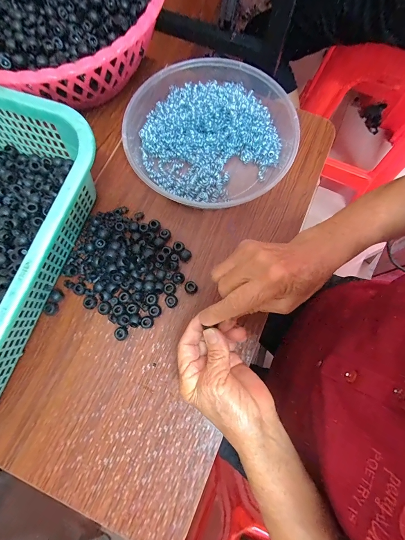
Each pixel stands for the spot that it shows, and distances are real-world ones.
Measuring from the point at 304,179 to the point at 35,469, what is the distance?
48.6 cm

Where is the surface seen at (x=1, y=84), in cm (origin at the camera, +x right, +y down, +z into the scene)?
(-22.3, -20.5, 29.0)

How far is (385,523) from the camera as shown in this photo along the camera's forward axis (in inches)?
6.97

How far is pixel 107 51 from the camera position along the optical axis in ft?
0.986

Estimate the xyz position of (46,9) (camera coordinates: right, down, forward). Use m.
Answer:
(-0.207, -0.346, 0.348)

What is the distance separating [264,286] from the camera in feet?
0.703

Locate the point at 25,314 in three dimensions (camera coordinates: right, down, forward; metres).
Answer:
(-0.189, 0.048, 0.279)

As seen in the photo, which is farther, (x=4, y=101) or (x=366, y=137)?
(x=366, y=137)

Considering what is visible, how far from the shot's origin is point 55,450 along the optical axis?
290mm

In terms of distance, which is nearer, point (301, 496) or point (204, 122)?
point (301, 496)

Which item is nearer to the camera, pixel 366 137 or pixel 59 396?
pixel 59 396

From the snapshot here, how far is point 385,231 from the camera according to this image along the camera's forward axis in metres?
0.275

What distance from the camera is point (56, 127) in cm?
29.6

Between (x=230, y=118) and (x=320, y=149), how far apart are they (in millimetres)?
141

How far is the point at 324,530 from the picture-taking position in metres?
0.232

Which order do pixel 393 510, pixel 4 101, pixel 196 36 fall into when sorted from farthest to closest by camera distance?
pixel 196 36
pixel 4 101
pixel 393 510

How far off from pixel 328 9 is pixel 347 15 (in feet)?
0.128

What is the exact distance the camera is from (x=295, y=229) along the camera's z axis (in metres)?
0.362

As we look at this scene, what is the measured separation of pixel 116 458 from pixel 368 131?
136.8 centimetres

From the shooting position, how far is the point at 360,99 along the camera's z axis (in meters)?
1.111

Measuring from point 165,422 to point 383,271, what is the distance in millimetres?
663

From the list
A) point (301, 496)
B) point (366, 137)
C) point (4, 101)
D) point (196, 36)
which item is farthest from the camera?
point (366, 137)

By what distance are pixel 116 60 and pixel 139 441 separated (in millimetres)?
447
